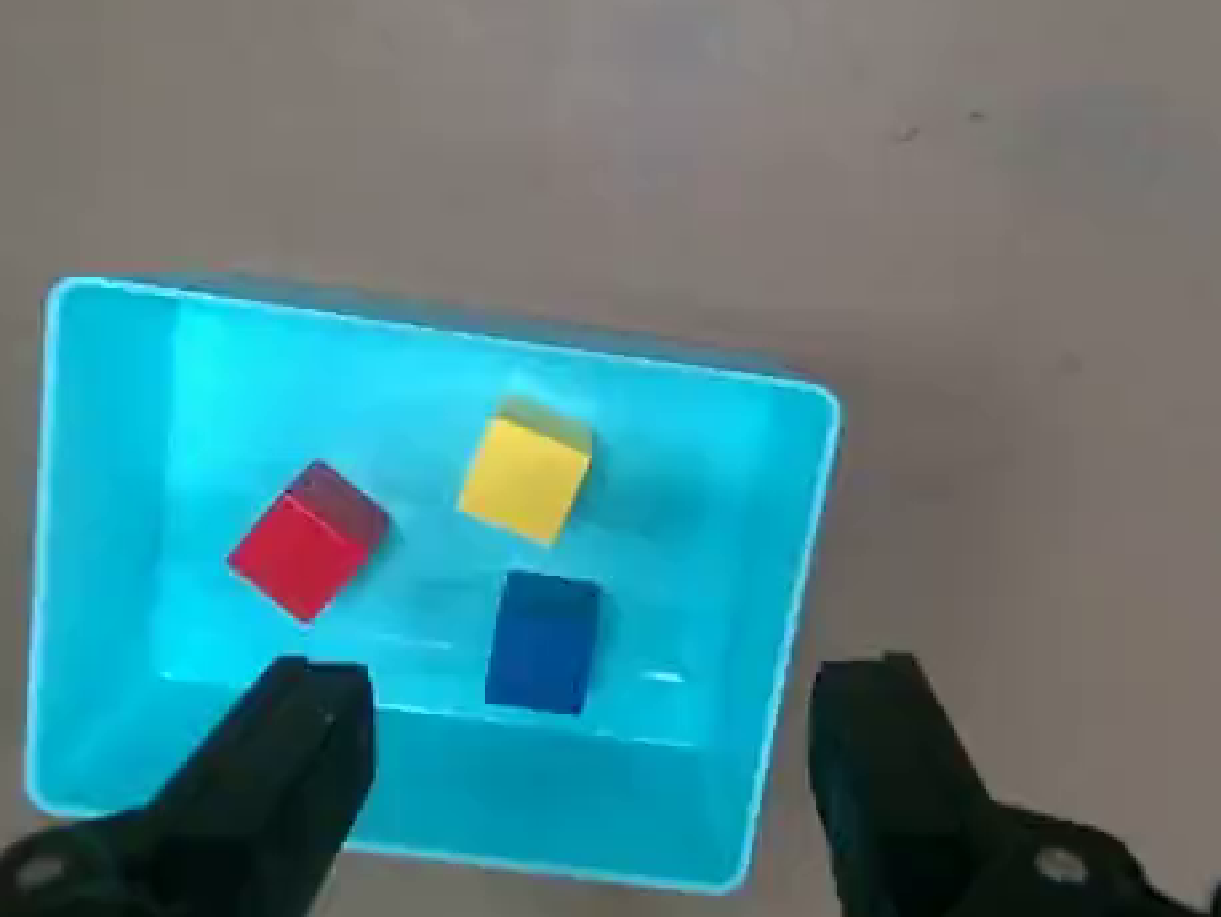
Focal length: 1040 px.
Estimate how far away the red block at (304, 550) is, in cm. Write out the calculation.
Physical span ≈ 6.5 cm
Opposite edges: (267, 596), (355, 488)
Span in the image = sqrt((355 - 267)^2 + (596 - 488)^2) = 139 px
Depth = focal length * physical span / span in the image = 1040 * 6.5 / 139 = 48.6 cm
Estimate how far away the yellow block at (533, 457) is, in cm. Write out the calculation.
Physical span ≈ 5.8 cm
Opposite edges: (503, 527), (552, 414)
Span in the image = sqrt((552 - 503)^2 + (527 - 414)^2) = 123 px
Depth = focal length * physical span / span in the image = 1040 * 5.8 / 123 = 49.0 cm
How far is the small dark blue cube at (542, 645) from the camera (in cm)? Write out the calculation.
Physical span ≈ 6.4 cm
Opposite edges: (533, 707), (554, 578)
Span in the image = sqrt((554 - 533)^2 + (707 - 578)^2) = 131 px
Depth = focal length * physical span / span in the image = 1040 * 6.4 / 131 = 50.8 cm
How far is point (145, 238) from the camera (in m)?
0.502
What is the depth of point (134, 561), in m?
0.503
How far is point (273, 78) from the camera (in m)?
0.490
